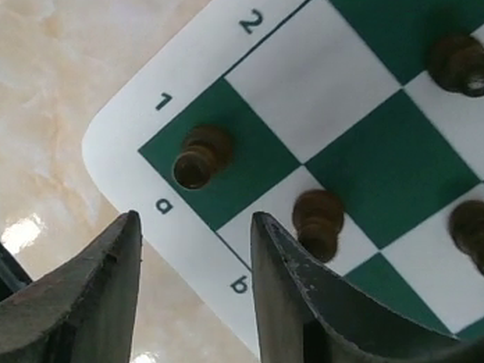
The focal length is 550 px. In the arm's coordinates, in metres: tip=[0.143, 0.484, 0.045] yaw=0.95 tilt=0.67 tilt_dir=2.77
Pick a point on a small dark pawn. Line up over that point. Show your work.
Small dark pawn: at (474, 223)
Going straight down, the gripper lands at: (214, 193)
Gap right in the image ~ 0.076 m
Gap up in the image ~ 0.000 m
Image right, in the arm's axes = (cos(yaw), sin(yaw)) = (cos(0.95), sin(0.95)) = (0.582, 0.813)
Image up, in the arm's axes = (-sin(yaw), cos(yaw)) = (-0.813, 0.582)
Move = gap right * image right + gap up * image up = 0.076 * (0.582, 0.813) + 0.000 * (-0.813, 0.582) = (0.044, 0.062) m
New position = tip + move = (0.143, 0.484) + (0.044, 0.062) = (0.187, 0.546) m
Length of the move = sqrt(0.044**2 + 0.062**2) = 0.076 m
Lined up already (within 0.02 m)? 0.076 >= 0.02, so no
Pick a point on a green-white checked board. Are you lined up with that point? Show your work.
Green-white checked board: at (301, 61)
Going straight down, the gripper lands at: (214, 193)
Gap right in the image ~ 0.026 m
Gap up in the image ~ 0.043 m
Image right, in the arm's axes = (cos(yaw), sin(yaw)) = (cos(0.95), sin(0.95)) = (0.582, 0.813)
Image up, in the arm's axes = (-sin(yaw), cos(yaw)) = (-0.813, 0.582)
Move = gap right * image right + gap up * image up = 0.026 * (0.582, 0.813) + 0.043 * (-0.813, 0.582) = (-0.020, 0.046) m
New position = tip + move = (0.143, 0.484) + (-0.020, 0.046) = (0.123, 0.530) m
Length of the move = sqrt((-0.020)**2 + 0.046**2) = 0.050 m
Lined up (within 0.02 m)? 0.050 >= 0.02, so no
